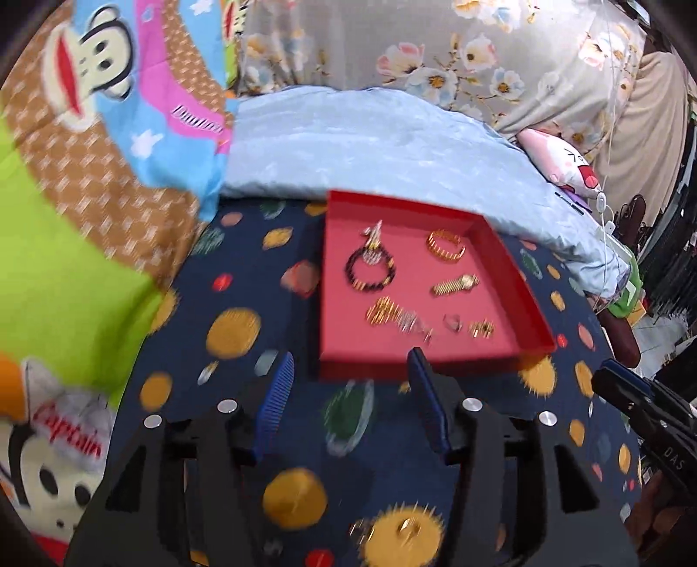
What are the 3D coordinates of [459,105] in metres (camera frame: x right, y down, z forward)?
(0.484, -0.776, 0.911)

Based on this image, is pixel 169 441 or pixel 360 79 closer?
pixel 169 441

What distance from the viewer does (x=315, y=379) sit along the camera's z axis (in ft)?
0.711

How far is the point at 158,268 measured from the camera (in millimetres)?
241

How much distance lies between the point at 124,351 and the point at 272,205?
29.0 cm

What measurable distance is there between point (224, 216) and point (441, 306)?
0.320 m

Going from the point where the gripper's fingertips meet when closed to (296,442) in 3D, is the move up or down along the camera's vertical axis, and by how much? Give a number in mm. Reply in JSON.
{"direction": "down", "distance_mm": 87}

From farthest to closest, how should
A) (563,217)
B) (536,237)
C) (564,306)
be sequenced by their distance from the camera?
1. (563,217)
2. (536,237)
3. (564,306)

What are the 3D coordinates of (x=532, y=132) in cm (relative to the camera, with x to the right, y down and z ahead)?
(81.9, -67.3, 84.2)

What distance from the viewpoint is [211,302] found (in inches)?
9.91

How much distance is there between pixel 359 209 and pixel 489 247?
7.76 inches

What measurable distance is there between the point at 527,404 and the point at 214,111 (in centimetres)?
68.7

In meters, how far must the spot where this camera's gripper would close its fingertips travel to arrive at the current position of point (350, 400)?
0.100

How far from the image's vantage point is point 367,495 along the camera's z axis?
0.155 metres

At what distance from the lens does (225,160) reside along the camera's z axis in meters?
0.369

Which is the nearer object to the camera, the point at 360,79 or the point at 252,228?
the point at 252,228

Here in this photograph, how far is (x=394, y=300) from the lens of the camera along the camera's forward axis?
0.289m

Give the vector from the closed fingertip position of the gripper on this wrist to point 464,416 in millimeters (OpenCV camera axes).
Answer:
(35, 6, -62)

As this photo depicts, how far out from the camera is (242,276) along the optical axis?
28.2 centimetres

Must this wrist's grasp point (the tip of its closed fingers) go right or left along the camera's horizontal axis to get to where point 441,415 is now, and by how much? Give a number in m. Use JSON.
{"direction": "right", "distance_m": 0.029}

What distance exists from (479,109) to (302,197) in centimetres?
105.2

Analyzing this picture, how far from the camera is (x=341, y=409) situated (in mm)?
202

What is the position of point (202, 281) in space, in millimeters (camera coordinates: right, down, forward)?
(-164, -2, 269)

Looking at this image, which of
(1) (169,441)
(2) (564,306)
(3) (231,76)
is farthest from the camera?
(3) (231,76)

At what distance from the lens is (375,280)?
0.304m

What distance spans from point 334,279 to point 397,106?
89.0cm

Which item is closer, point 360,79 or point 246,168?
point 246,168
